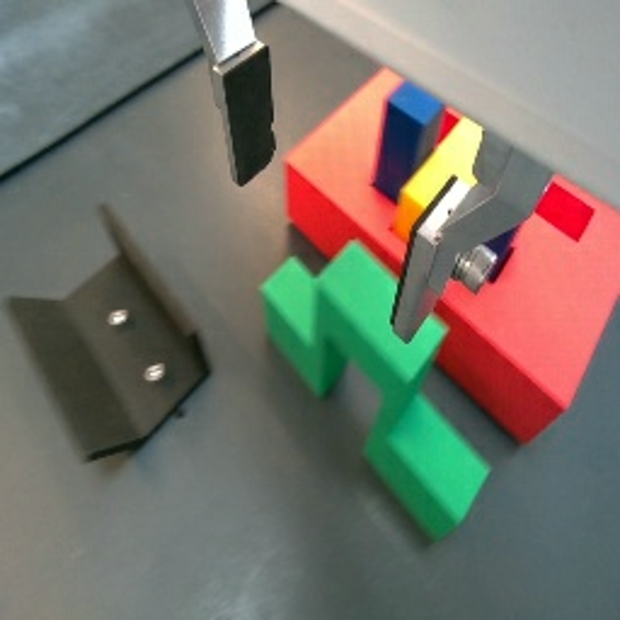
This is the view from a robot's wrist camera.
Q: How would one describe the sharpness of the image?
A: Somewhat soft and slightly blurry
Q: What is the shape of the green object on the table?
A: It is a blocky arch with a raised middle and a lower foot extending outward at each end.
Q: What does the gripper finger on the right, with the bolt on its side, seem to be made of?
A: Mostly silver-coloured metal
Q: Pick the farther one: point (124, 35) or the spot at (541, 340).
A: Point (124, 35)
Q: Depth of point (282, 214) from the viewer in millimetres?
A: 347 mm
